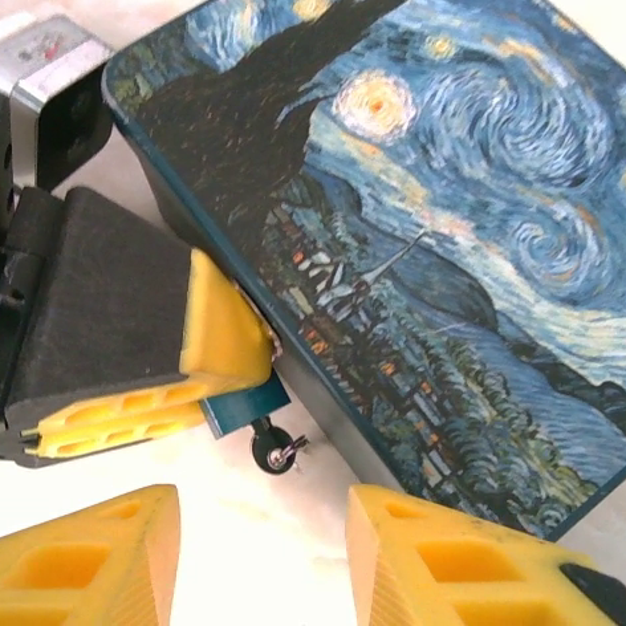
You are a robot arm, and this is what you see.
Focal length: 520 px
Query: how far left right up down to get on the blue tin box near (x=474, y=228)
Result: 0.056m right, 0.032m up
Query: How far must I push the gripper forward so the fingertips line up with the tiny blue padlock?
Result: approx. 0.050m
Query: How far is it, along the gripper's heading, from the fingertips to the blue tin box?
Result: approx. 0.066m
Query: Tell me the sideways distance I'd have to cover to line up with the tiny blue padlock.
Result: 0.008m left
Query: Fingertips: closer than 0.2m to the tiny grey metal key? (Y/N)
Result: Y
